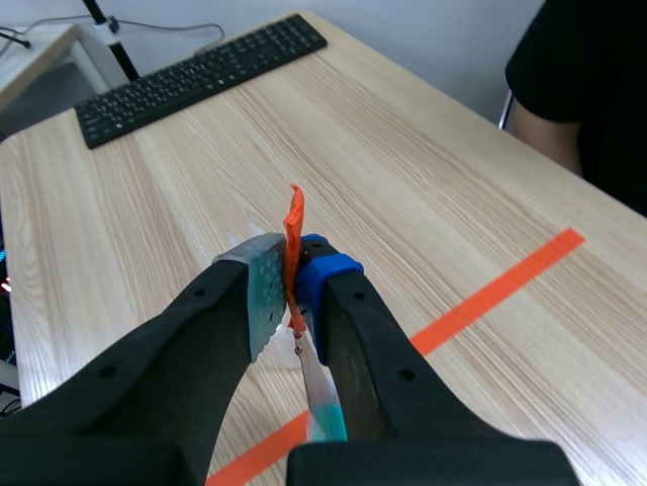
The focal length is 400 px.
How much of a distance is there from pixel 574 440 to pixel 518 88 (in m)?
0.442

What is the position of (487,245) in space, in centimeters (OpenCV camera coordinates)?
(16.3, 0.5, 40.6)

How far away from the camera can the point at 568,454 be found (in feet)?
0.955

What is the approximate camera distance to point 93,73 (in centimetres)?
96.5

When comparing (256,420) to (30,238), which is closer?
(256,420)

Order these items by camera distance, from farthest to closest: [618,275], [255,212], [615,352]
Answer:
[255,212]
[618,275]
[615,352]

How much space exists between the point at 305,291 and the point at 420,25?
2.627 ft

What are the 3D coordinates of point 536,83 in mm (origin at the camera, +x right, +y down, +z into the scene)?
(267, -203, 505)

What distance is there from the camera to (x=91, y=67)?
0.955 metres

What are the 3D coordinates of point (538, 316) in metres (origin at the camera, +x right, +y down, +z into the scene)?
(0.189, 0.068, 0.355)

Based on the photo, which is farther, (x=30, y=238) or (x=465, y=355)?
(x=30, y=238)

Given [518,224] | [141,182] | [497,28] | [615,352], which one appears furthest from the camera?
[497,28]

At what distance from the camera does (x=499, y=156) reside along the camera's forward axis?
0.477 m

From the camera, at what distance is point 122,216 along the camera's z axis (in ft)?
1.665

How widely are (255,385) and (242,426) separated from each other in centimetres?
3.6

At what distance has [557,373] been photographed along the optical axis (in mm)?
325

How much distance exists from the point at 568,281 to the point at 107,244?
51.3 centimetres

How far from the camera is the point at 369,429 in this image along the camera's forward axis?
68 millimetres

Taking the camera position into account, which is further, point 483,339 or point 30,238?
point 30,238

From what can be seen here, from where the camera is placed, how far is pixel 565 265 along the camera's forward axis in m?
0.379

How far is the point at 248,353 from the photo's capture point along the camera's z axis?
0.352 feet

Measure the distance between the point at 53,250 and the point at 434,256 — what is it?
18.17 inches

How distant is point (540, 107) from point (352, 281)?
53.1 cm
